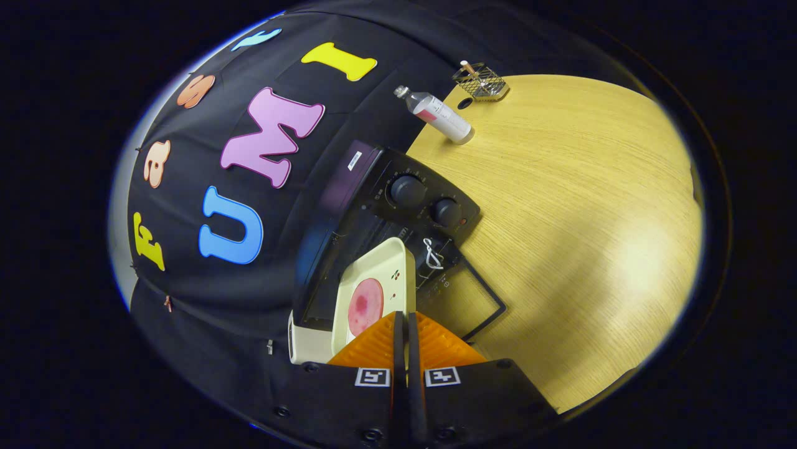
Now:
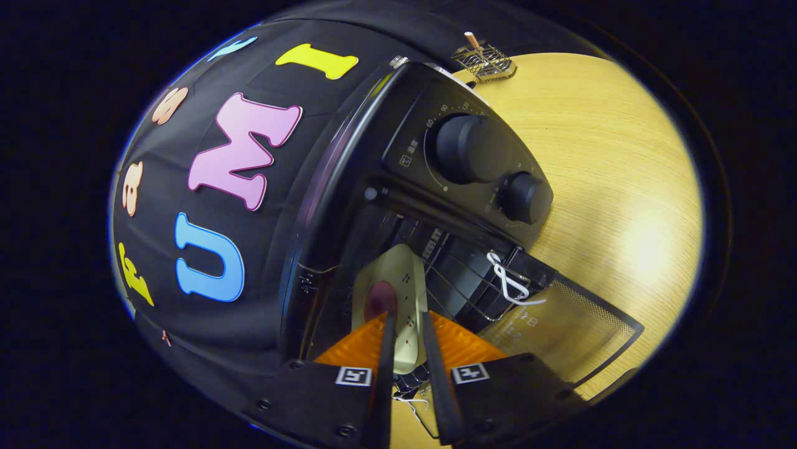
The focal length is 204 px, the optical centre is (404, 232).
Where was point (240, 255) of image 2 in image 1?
[262, 223]
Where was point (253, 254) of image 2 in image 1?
[271, 224]
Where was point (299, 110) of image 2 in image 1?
[322, 107]
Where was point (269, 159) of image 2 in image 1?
[294, 148]
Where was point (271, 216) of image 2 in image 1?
[291, 193]
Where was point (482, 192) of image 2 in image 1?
[409, 209]
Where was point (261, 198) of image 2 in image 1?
[285, 179]
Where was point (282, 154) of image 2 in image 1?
[305, 144]
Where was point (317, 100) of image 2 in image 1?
[337, 100]
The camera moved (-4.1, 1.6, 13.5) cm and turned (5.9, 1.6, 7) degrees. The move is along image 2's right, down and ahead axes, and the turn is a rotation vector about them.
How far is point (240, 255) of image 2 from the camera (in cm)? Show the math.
Same point in image 1: (262, 223)
Lens distortion: too large to triangulate
Depth: about 48.5 cm
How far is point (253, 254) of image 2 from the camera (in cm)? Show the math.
Same point in image 1: (271, 224)
Lens distortion: too large to triangulate
Depth: about 50.5 cm
